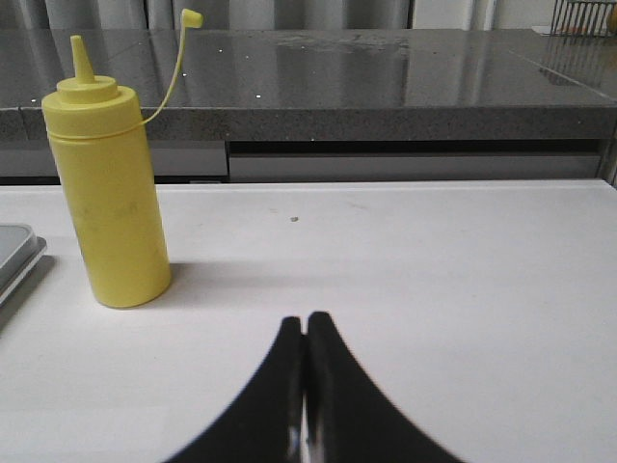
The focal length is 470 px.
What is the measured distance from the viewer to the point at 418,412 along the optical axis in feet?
0.97

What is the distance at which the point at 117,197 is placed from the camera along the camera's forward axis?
333 mm

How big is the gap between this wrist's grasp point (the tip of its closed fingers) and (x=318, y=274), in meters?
0.31

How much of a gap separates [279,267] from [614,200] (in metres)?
0.40

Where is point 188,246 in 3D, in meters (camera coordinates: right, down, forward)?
(-0.115, 0.026, 0.466)

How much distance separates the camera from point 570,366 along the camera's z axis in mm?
328

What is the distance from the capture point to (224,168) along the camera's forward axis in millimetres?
591

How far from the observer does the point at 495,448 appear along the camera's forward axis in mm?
275

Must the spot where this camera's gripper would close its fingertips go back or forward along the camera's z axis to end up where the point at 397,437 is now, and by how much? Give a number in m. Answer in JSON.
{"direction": "back", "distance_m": 0.050}

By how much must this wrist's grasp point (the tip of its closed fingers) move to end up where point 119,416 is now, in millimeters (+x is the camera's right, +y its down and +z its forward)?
(-118, 89, 180)

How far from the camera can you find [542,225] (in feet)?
1.62

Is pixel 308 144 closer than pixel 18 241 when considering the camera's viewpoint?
No

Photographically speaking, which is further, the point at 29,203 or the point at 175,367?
the point at 29,203

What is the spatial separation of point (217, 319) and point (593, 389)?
0.27 metres

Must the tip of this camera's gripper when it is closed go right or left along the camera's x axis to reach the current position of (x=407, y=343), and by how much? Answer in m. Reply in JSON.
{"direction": "right", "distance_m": 0.071}

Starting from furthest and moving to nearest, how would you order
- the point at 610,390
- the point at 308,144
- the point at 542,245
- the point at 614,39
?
1. the point at 614,39
2. the point at 308,144
3. the point at 542,245
4. the point at 610,390

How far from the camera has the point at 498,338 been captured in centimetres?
35.2

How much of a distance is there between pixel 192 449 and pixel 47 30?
118.7 cm

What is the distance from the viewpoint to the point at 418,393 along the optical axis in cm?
30.9

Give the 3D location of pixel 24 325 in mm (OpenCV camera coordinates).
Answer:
(-215, 80, 366)

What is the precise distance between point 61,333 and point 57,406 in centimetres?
7.1

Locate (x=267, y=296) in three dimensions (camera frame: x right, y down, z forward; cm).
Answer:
(-3.2, 6.4, 39.7)

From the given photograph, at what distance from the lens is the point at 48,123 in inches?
12.29

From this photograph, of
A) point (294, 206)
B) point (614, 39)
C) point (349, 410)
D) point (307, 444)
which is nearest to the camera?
point (349, 410)

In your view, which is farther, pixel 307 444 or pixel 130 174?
pixel 130 174

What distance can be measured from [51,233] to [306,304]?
28.3 cm

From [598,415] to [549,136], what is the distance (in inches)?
13.99
